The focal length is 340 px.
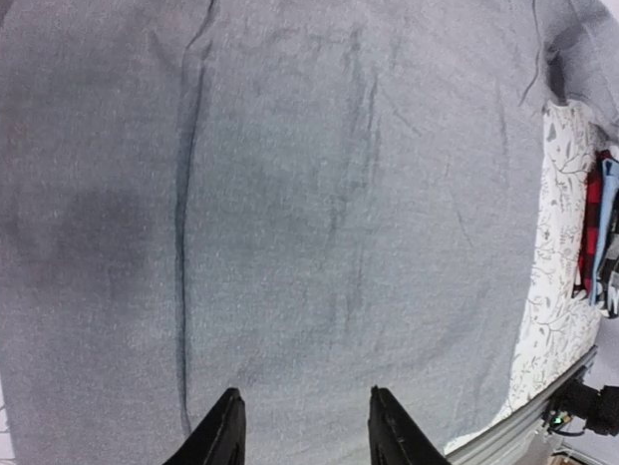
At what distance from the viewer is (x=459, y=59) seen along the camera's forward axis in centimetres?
21.7

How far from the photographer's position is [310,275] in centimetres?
18.0

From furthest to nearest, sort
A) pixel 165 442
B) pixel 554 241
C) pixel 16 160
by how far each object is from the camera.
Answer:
1. pixel 554 241
2. pixel 165 442
3. pixel 16 160

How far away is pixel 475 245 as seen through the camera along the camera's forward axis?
247 millimetres

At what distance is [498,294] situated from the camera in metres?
0.276

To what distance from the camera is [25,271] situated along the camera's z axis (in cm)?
11.3

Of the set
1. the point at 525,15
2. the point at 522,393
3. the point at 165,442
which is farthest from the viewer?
the point at 522,393

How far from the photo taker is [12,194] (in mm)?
107

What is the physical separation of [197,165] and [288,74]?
6.5 centimetres

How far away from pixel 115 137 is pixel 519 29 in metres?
0.369

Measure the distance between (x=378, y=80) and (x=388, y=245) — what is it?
100mm

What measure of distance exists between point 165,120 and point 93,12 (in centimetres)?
6.6

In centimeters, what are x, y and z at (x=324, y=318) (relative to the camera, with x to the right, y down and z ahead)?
(0.8, 4.9, 18.8)

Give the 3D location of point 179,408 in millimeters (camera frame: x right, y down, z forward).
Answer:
(-68, 93, 154)

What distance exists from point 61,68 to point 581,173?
55.0cm

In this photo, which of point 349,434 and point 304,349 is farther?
point 349,434

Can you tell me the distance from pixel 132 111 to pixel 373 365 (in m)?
0.203

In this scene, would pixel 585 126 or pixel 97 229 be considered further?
pixel 585 126

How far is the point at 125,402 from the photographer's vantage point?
5.52 inches

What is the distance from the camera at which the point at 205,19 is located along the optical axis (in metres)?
0.135

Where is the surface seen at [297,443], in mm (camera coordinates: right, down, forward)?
(-7, 137, 193)

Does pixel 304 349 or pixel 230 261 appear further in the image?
pixel 304 349

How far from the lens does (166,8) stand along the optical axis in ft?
0.413
